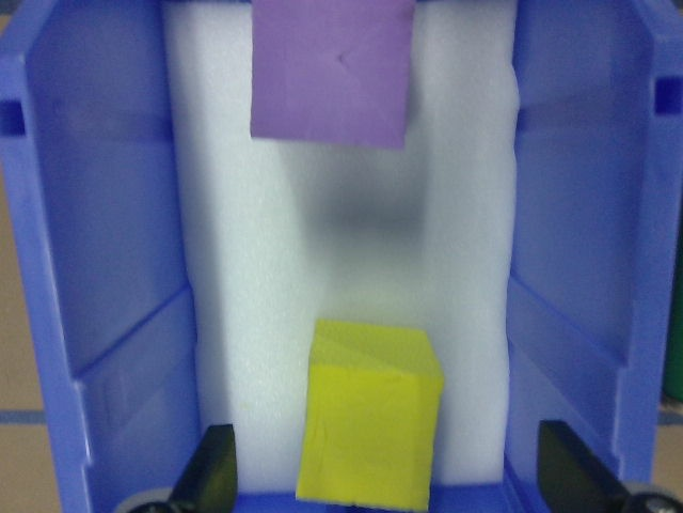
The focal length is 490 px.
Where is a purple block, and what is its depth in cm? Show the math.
Location: (331, 58)
Edges: (253, 72), (409, 74)
Span in pixels = √((409 - 253)² + (74 - 72)²) = 156 px
Actual span ≈ 5.8 cm
Distance = focal length · actual span / span in pixels = 490 · 5.8 / 156 = 18.2 cm
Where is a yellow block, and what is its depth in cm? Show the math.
Location: (376, 376)
Edges: (307, 409), (436, 422)
Span in pixels = √((436 - 307)² + (422 - 409)²) = 130 px
Actual span ≈ 5.5 cm
Distance = focal length · actual span / span in pixels = 490 · 5.5 / 130 = 20.7 cm
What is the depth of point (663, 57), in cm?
13.9
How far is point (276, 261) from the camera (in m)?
0.268
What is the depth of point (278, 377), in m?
0.281
